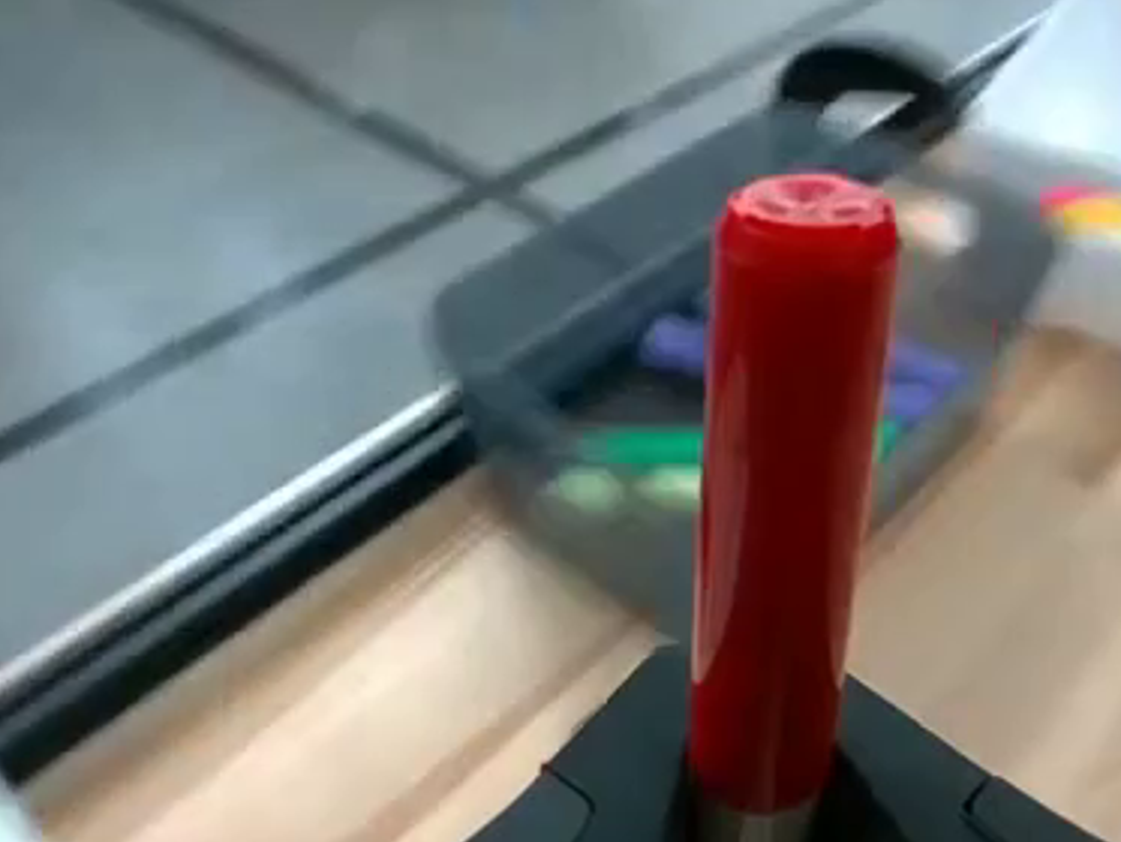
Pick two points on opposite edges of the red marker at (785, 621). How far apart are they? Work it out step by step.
True size ≈ 1.1 cm
Opposite edges: (694, 613), (847, 627)
Size in pixels = √((847 − 694)² + (627 − 613)²) = 154 px
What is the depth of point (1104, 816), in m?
0.283
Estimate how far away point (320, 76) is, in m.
2.561
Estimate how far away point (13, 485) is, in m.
1.558
